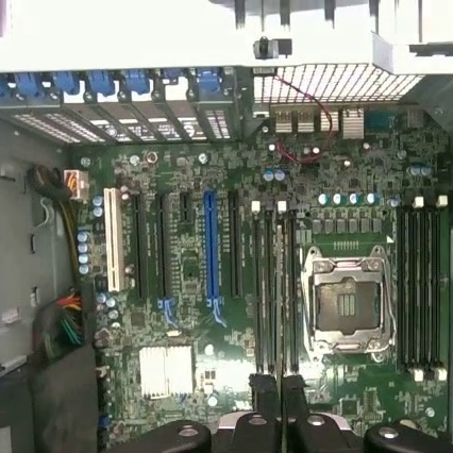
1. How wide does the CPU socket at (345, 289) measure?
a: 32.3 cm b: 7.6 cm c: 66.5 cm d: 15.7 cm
b
